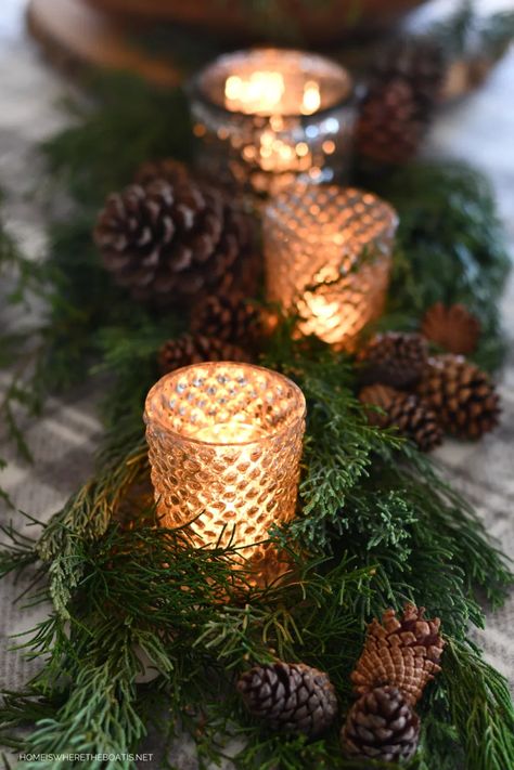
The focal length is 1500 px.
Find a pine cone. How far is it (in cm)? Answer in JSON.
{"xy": [175, 240], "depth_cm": 81.7}
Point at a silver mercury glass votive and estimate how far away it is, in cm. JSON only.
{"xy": [273, 119], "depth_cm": 85.4}
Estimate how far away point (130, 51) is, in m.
1.142
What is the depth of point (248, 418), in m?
0.693
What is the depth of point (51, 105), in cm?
116.8
